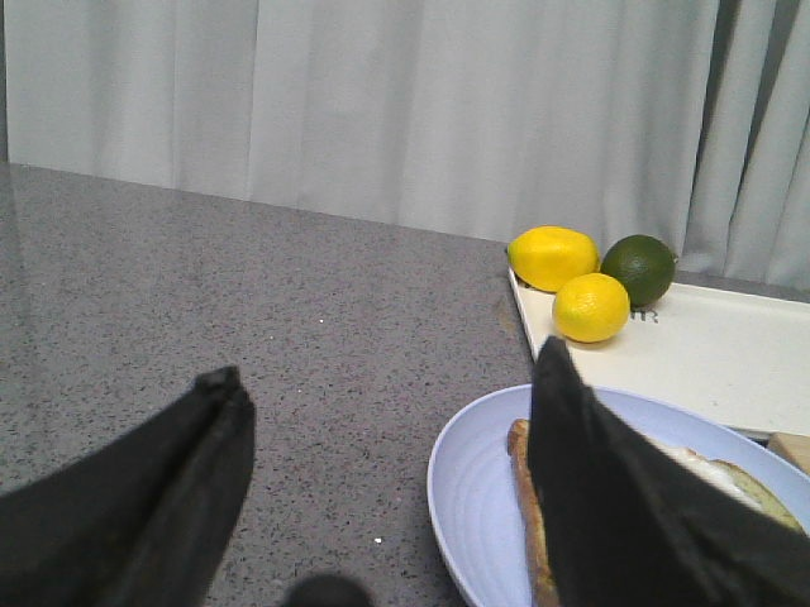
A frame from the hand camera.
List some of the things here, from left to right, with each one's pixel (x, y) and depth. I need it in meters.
- light blue plate: [479, 529], 0.312 m
- yellow lemon: [547, 257], 0.594 m
- yellow lemon: [590, 307], 0.502 m
- white tray: [738, 361], 0.532 m
- bread slice: [757, 496], 0.333 m

